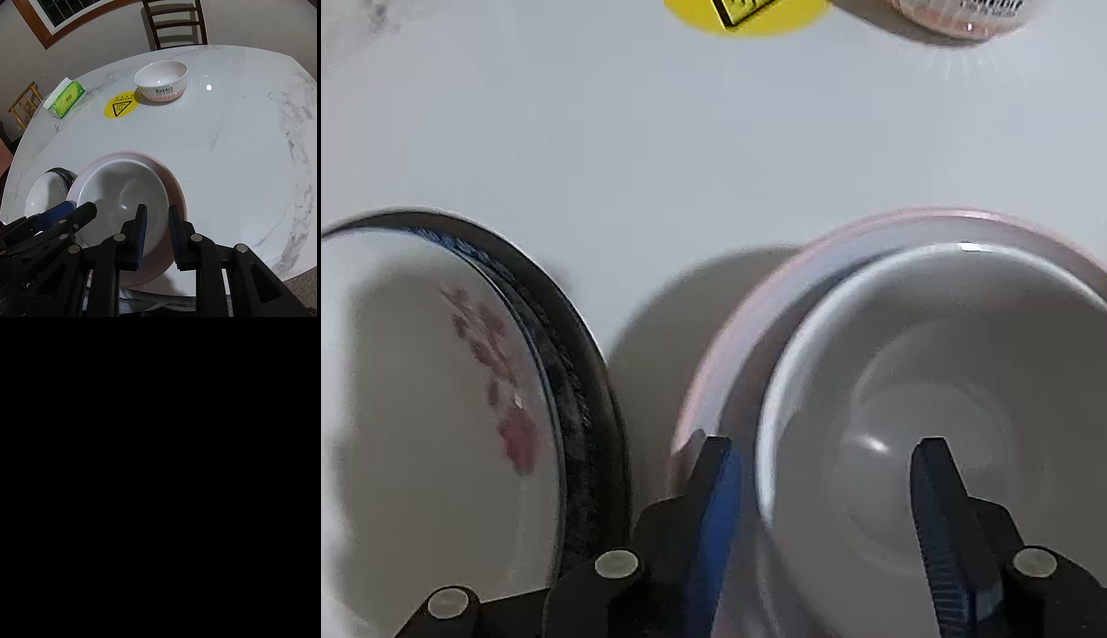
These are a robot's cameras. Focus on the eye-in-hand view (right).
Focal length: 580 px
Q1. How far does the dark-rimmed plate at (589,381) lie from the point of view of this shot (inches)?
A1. 7.2 in.

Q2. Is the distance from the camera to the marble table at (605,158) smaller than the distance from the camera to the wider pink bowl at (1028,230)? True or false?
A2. False.

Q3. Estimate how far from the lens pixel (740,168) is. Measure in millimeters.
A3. 243 mm.

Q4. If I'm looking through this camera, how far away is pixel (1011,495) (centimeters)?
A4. 15.5 cm.

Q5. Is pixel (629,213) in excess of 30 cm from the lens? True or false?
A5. False.

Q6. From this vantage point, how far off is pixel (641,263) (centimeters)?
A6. 22.8 cm.

